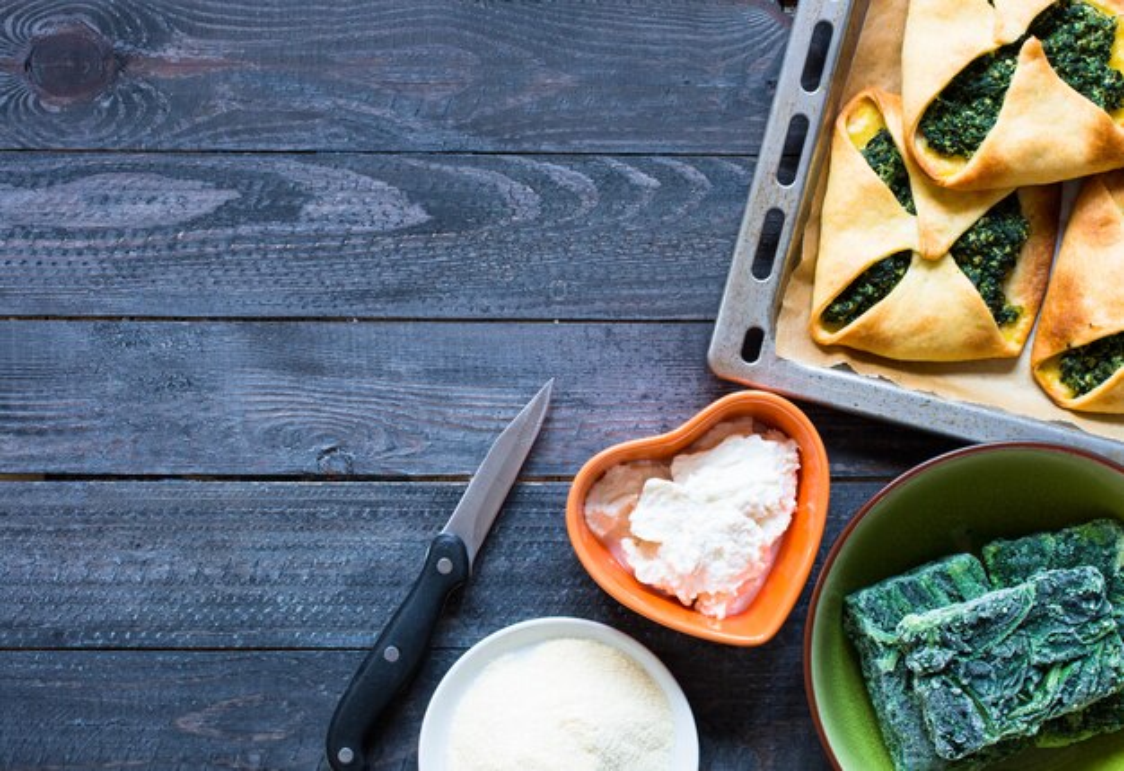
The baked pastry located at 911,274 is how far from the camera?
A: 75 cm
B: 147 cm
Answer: A
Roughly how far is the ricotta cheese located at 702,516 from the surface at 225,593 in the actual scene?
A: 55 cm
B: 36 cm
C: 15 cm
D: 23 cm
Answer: D
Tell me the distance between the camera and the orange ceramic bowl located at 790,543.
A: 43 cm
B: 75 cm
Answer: B
